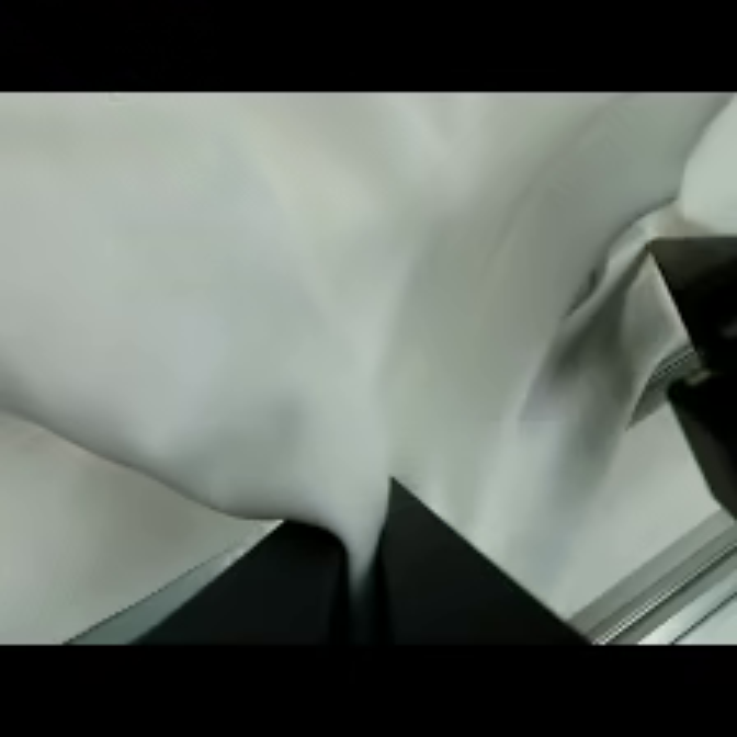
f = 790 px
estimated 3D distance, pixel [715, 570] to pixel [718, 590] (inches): 0.4
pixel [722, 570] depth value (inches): 13.4
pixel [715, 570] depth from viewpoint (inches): 13.3
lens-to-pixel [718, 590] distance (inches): 13.4
